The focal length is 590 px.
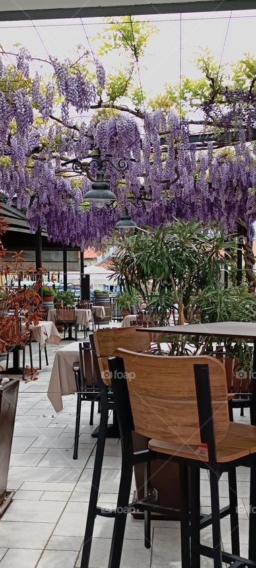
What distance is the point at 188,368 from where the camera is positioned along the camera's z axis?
140cm

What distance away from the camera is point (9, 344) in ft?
9.81

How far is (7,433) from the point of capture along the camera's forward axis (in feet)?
9.44

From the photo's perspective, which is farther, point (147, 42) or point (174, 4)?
point (147, 42)

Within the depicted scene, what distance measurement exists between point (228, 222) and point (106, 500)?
6699mm

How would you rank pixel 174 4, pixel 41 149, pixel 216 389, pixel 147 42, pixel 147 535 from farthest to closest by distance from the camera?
pixel 41 149
pixel 147 42
pixel 174 4
pixel 147 535
pixel 216 389

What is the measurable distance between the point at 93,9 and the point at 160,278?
4.55 feet

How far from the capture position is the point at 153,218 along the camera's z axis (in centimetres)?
1066

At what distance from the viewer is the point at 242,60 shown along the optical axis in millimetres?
5817

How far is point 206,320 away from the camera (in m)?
3.20

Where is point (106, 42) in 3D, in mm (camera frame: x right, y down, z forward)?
(-197, -2199, 5579)

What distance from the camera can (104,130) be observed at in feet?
23.3

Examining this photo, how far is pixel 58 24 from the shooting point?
15.0ft

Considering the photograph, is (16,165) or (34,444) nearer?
(34,444)

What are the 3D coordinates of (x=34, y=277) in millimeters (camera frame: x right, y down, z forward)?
(-566, -35, 3560)

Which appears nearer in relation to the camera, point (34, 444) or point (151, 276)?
point (151, 276)

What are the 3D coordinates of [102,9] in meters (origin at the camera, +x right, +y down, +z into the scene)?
(-0.13, -1.38, 3.09)

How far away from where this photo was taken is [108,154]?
7.21m

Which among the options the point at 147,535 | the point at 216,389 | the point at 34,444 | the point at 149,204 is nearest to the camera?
the point at 216,389

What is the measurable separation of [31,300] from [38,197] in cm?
776

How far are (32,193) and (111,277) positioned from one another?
7.08 m

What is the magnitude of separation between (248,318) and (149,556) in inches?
59.9

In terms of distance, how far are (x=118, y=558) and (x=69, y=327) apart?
995cm
